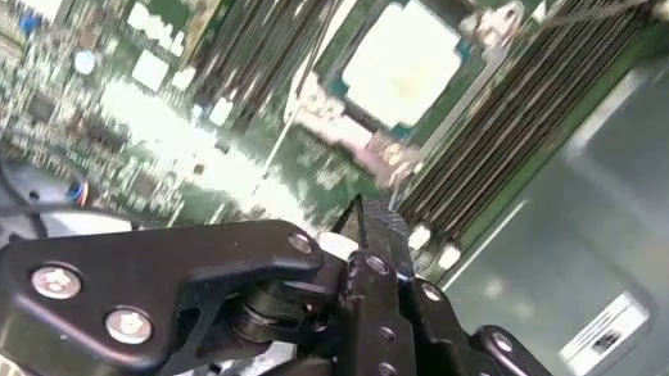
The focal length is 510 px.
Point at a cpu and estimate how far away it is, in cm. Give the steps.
Location: (401, 62)
Endpoints: (367, 112), (437, 15)
Apparent size = sqrt((437 - 367)^2 + (112 - 15)^2) = 120 px
Actual size: about 5.2 cm
Distance from the camera = focal length * actual size / apparent size = 510 * 5.2 / 120 = 22.1 cm
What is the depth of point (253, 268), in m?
0.100
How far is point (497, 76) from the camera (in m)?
0.244
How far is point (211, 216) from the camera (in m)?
0.274
